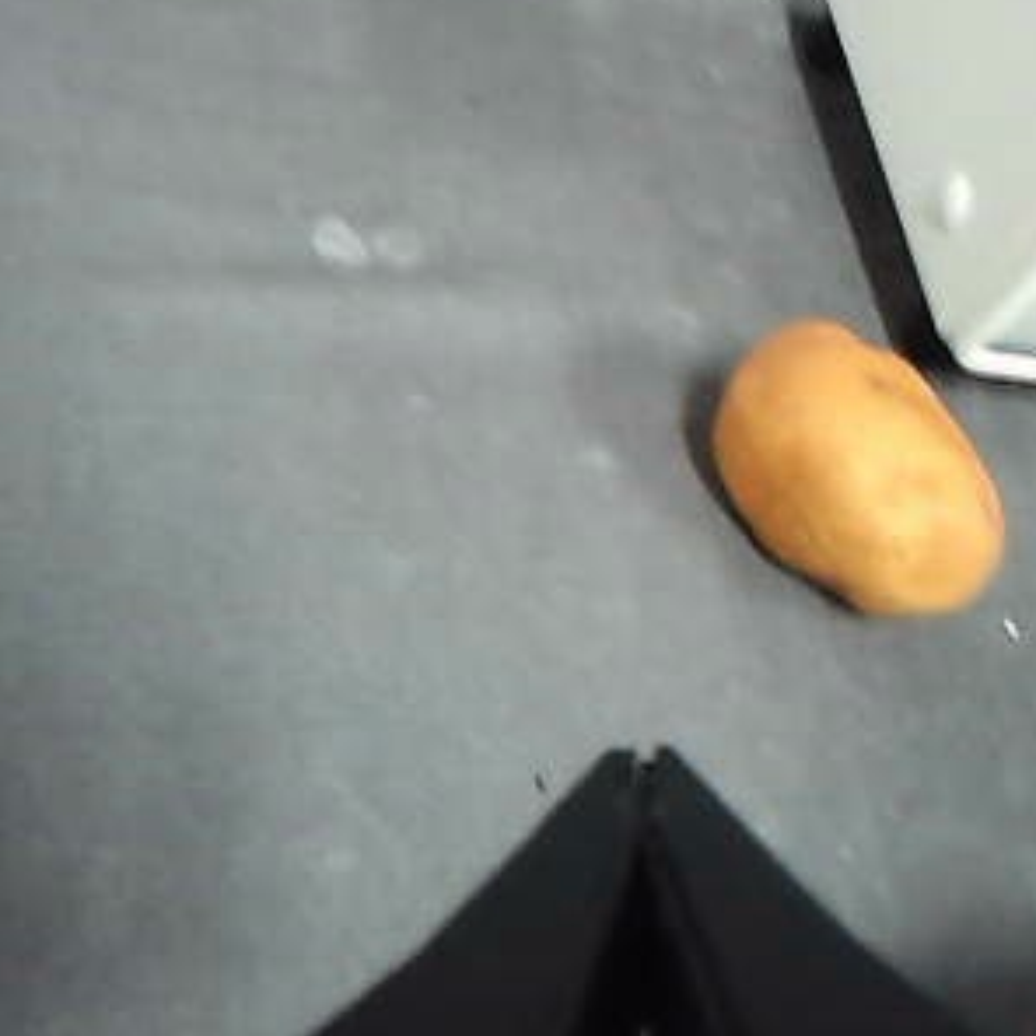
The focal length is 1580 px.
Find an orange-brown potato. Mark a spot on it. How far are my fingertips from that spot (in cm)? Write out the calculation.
Where the fingertips would meet: pixel (651, 863), depth: about 12.3 cm
Orange-brown potato: pixel (859, 481), depth: about 42.7 cm
Forward = object depth - fingertip depth = 42.7 - 12.3 = 30.4 cm
Right of the fingertips: about 5.8 cm
Down from the fingertips: about -3.0 cm
Total distance = sqrt(forward^2 + right^2 + down^2) = sqrt(30.4^2 + 5.8^2 + (-3.0)^2) = 31.1 cm
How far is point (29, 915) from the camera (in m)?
0.324
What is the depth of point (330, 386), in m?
0.432
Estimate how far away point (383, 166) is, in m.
0.487
